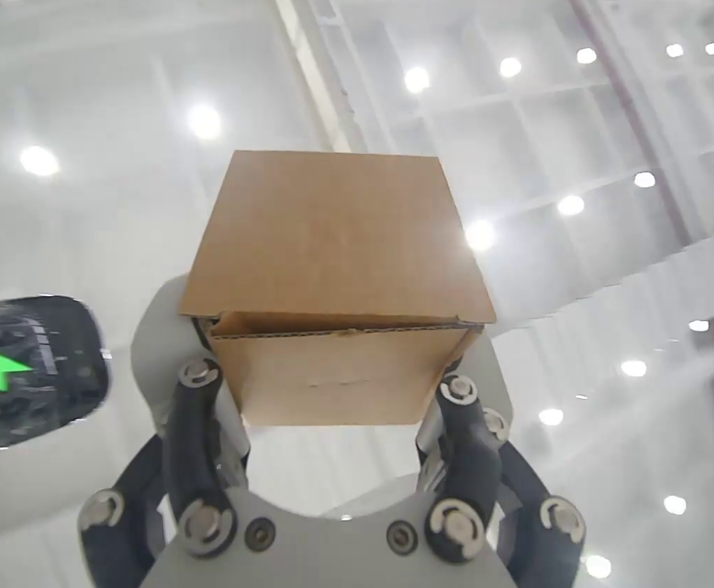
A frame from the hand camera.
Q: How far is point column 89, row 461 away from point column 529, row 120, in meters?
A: 8.596 m
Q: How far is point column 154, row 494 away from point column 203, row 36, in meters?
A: 7.012 m
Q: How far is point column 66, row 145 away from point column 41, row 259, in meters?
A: 1.756 m
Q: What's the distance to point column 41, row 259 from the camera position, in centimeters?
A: 400.3 cm
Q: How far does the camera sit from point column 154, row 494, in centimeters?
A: 7.1 cm
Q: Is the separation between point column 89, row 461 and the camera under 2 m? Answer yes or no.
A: no
